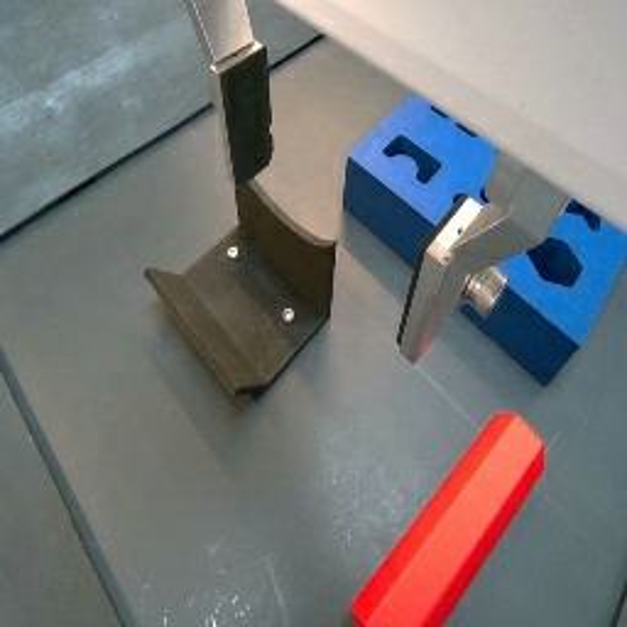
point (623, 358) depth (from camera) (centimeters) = 33.0
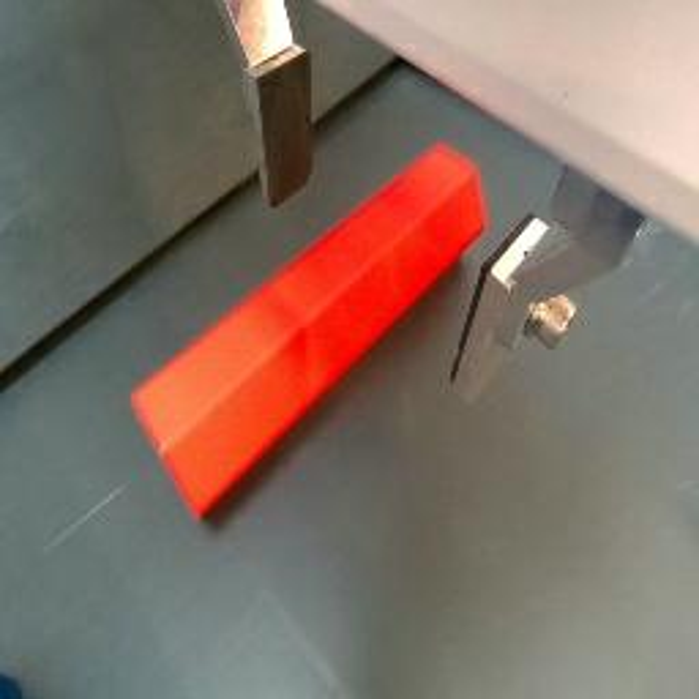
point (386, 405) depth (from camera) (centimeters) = 17.2
